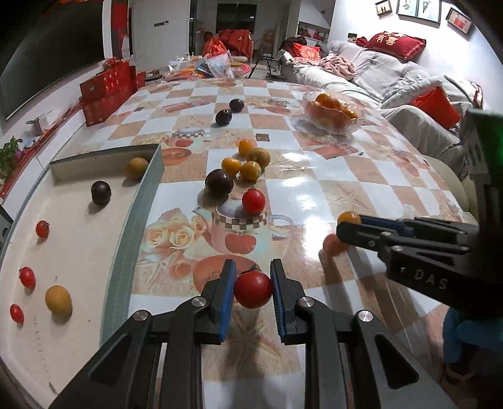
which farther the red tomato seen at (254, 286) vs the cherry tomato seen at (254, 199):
the cherry tomato
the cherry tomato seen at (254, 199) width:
2.3 cm
